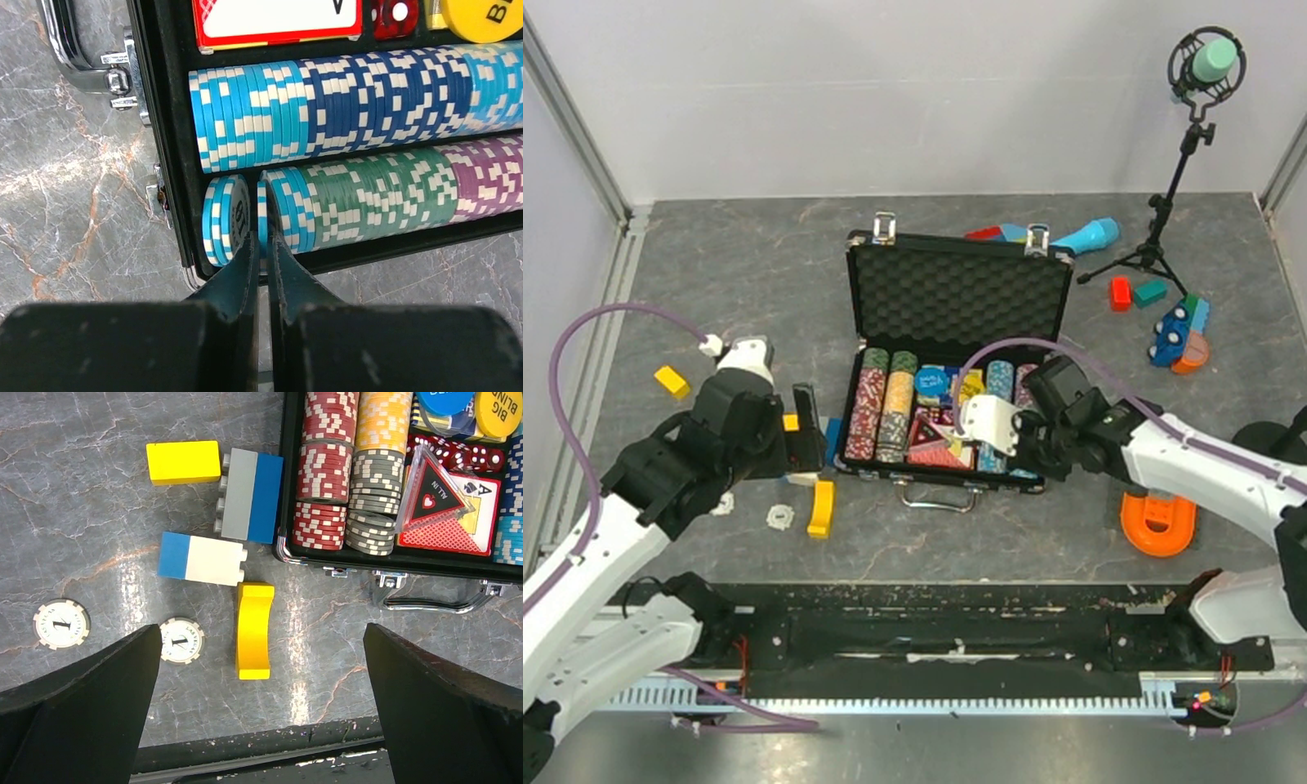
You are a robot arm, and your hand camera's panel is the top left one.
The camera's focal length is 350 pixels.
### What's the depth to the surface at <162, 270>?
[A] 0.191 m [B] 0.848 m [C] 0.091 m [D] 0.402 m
A

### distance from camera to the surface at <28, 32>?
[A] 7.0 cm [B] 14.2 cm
B

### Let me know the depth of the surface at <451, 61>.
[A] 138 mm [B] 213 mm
A

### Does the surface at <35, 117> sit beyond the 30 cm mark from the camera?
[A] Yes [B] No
B

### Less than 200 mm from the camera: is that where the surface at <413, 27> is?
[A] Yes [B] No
A

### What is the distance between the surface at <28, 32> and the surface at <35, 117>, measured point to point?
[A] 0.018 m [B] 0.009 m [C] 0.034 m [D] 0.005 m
C

